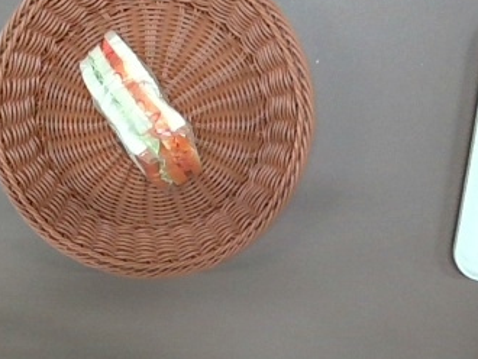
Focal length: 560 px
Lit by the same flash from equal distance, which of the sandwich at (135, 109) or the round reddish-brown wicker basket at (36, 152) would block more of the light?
The round reddish-brown wicker basket.
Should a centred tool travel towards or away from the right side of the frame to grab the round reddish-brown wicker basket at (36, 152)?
Away from.
